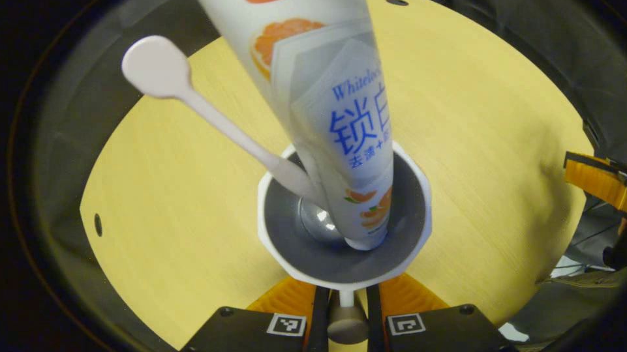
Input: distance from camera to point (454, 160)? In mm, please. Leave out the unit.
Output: 166
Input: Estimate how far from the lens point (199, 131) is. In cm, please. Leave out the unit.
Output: 22.3
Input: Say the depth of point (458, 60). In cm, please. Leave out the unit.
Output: 18.3
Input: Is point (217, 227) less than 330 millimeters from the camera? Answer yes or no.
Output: yes
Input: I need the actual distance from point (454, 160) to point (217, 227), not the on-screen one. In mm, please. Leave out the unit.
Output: 251
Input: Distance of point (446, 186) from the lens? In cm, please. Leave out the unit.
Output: 16.2
